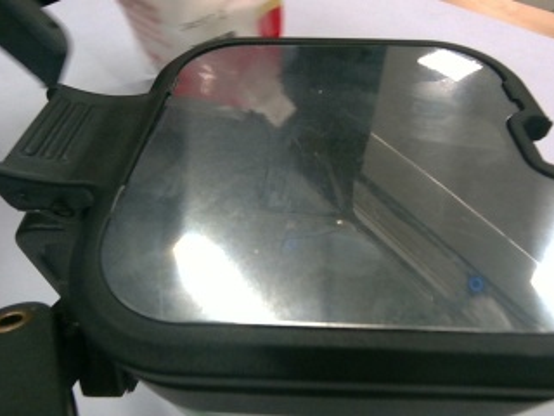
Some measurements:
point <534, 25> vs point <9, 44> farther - Point <534, 25>.
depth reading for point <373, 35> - 285 mm.
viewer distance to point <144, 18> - 201 mm.
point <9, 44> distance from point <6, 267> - 111 mm.
